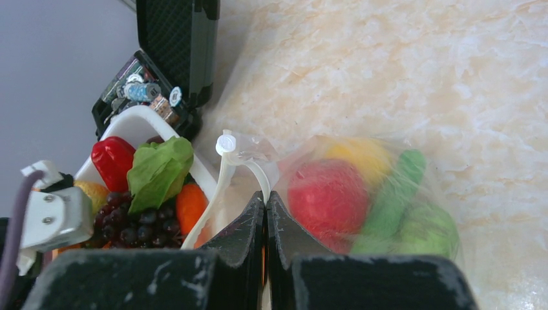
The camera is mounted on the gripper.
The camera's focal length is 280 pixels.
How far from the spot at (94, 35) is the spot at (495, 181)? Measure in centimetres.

About 94.9cm, straight-line.

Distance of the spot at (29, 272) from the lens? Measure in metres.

Depth: 0.226m.

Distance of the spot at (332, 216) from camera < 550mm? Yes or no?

yes

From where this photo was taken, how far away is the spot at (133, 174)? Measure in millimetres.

The camera is 342mm from the spot at (133, 174).

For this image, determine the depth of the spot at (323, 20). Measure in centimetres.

The depth is 50.2cm.

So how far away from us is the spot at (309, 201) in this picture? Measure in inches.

9.6in from the camera.

